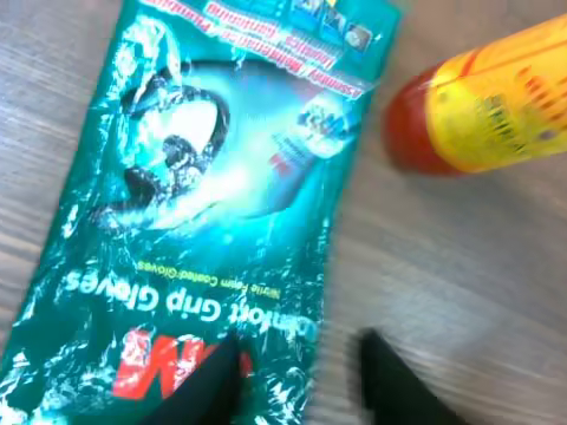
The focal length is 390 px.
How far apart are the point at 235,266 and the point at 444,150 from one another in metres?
0.12

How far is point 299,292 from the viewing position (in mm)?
198

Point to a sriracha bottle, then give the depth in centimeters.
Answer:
[519,84], 14.1 centimeters

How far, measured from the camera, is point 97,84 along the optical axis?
0.573ft

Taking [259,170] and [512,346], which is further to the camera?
[512,346]

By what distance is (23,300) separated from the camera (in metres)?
0.18

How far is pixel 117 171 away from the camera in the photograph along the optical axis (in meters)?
0.17

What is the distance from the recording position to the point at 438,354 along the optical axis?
24.1 cm

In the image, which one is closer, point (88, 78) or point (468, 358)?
point (88, 78)

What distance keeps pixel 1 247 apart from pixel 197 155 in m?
0.09

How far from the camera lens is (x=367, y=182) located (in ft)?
0.74

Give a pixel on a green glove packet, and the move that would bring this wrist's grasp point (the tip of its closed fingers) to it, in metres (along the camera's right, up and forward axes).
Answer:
[200,202], offset (-0.043, 0.039, 0.086)

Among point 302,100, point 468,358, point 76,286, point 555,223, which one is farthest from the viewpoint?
point 555,223

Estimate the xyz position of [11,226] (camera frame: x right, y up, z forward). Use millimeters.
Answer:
(-120, -6, 176)

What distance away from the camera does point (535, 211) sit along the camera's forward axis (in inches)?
10.45

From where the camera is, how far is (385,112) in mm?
229

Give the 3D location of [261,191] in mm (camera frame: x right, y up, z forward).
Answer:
(-10, 10, 190)

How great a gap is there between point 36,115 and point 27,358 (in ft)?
0.35

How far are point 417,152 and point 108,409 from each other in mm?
190
